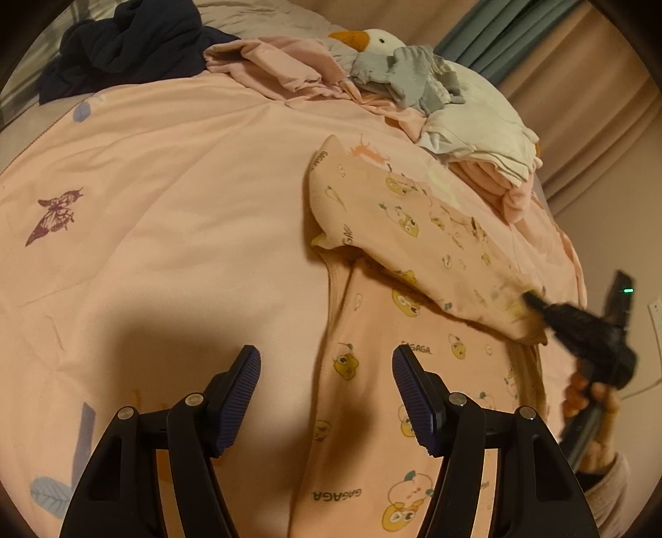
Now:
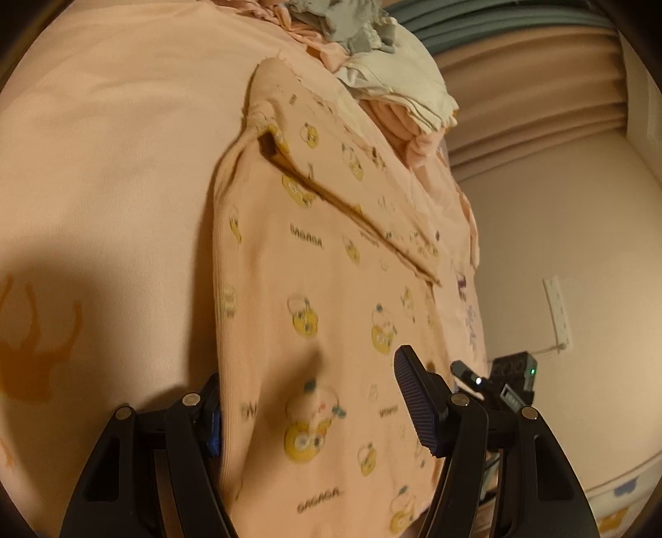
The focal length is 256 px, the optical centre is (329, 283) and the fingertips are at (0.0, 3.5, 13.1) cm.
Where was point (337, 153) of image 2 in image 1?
[435, 242]
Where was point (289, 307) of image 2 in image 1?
[399, 416]
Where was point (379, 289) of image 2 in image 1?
[484, 376]
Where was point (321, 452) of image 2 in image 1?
[411, 523]
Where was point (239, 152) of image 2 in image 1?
[349, 278]
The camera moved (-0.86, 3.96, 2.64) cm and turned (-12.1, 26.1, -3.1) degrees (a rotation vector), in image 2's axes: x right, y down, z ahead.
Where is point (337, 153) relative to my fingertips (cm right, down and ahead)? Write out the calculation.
Match in image 1: (435, 242)
Lens distortion: too large to triangulate
Estimated depth ≈ 23.9 cm
Right of the camera ≈ 0.8 cm
Down from the camera ≈ -13.5 cm
Offset = (right, down, depth) − fingertips = (0.8, -13.5, 23.9) − (0.0, 3.5, 13.1) = (0.8, -17.0, 10.8) cm
Between the fingers? no
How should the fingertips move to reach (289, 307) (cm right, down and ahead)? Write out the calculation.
Match in image 1: (399, 416)
Lens distortion: too large to triangulate
Estimated depth ≈ 13.6 cm
Right of the camera = (x − centre x) × depth / focal length = (289 − 329) × 13.6 / 256 = -2.1 cm
Down from the camera = (y − centre y) × depth / focal length = (307 − 283) × 13.6 / 256 = 1.3 cm
Offset = (right, down, depth) − fingertips = (-2.1, 1.3, 13.6) − (0.0, 3.5, 13.1) = (-2.1, -2.2, 0.5) cm
Between the fingers? no
